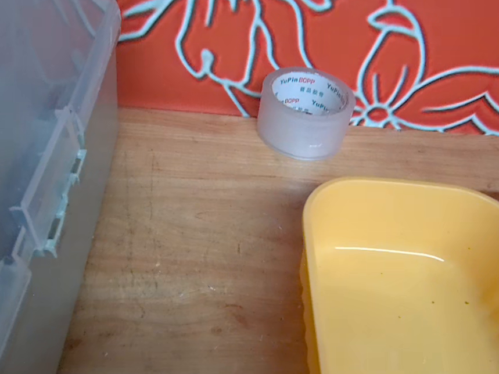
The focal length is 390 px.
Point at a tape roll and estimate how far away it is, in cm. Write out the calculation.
Location: (309, 125)
Edges: (261, 100), (347, 127)
Span in pixels = √((347 − 261)² + (127 − 100)²) = 90 px
Actual span ≈ 9.0 cm
Depth = focal length × actual span ÷ span in pixels = 390 × 9.0 ÷ 90 = 39.0 cm
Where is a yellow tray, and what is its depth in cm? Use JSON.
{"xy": [460, 359], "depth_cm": 27.3}
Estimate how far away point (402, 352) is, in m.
0.273
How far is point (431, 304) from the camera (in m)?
0.300
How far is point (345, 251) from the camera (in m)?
0.324
